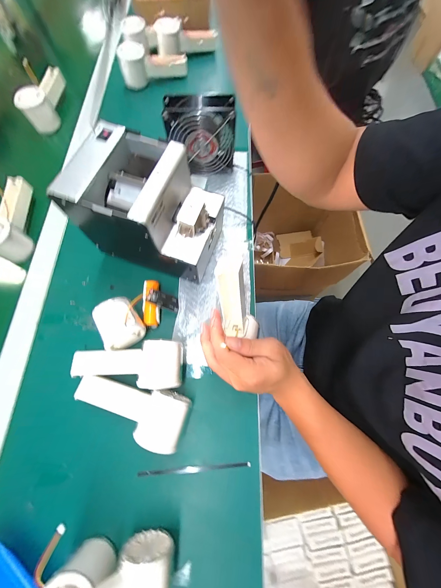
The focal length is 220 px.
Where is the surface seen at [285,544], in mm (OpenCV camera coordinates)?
(191, 732, 630)

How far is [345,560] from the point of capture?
600 mm

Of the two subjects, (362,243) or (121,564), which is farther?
(362,243)

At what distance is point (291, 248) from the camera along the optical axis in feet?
3.429

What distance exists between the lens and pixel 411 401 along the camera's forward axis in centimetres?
22.6

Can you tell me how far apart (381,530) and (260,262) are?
993 mm

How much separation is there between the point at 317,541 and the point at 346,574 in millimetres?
98

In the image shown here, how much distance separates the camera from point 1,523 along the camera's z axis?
0.814ft

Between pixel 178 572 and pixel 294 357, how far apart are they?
1.150ft

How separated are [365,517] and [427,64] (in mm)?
2448

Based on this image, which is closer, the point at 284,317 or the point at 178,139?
the point at 178,139

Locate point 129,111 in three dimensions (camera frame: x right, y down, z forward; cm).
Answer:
(-24.5, -48.8, 57.9)

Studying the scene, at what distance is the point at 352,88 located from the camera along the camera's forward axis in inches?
26.22

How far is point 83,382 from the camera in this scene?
29.5cm

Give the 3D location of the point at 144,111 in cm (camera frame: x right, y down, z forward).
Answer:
(-20.7, -49.8, 58.8)

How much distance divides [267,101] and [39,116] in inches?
21.44

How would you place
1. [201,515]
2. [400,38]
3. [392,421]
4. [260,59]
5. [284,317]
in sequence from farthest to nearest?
[400,38]
[284,317]
[201,515]
[392,421]
[260,59]

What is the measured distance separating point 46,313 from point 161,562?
356 millimetres

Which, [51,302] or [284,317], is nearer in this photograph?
[51,302]

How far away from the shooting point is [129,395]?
29.1 cm

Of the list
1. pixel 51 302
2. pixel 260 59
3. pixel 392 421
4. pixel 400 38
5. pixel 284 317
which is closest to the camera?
pixel 260 59

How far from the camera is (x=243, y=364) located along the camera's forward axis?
245 mm

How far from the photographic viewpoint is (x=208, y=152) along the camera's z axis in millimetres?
402
